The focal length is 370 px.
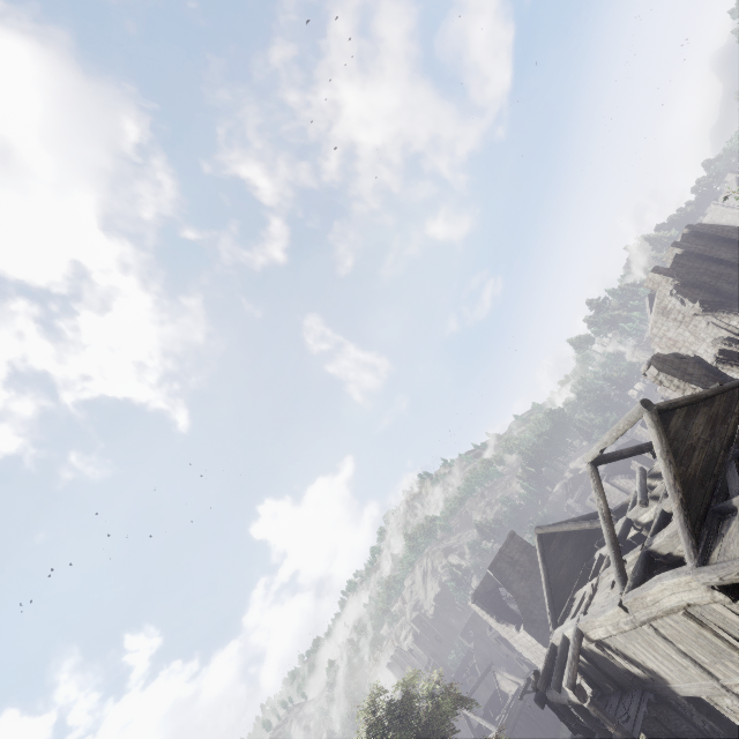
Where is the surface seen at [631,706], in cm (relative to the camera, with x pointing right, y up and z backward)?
(1108, -1425, -1565)

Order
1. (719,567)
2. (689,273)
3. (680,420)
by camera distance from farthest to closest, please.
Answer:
1. (689,273)
2. (680,420)
3. (719,567)

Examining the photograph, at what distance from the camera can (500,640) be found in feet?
143

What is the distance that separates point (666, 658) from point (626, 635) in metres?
1.30

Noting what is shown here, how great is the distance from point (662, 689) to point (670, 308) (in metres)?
25.5

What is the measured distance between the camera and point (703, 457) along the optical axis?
11.9 m

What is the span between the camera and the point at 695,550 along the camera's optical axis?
1010cm

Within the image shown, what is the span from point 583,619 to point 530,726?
25020mm

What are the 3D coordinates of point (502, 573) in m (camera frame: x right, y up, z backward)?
(10.91, -16.68, -30.23)

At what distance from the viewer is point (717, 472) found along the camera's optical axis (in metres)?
11.5

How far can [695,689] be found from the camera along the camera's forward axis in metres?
12.7

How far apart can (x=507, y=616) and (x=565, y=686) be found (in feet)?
65.7

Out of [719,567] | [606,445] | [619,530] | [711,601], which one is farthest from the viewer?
[619,530]

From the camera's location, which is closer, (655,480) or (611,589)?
(611,589)

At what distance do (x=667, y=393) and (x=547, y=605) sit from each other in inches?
899

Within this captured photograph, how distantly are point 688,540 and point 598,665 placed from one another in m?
11.6

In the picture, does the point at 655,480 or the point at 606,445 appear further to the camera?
the point at 655,480

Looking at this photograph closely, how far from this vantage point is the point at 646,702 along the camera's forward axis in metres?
14.9

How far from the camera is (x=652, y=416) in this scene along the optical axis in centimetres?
1264

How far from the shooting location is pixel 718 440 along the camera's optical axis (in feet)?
40.2

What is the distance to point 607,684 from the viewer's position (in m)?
17.9

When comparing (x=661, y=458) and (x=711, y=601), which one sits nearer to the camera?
(x=711, y=601)

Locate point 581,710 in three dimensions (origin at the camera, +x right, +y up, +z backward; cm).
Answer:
(939, -1512, -1638)
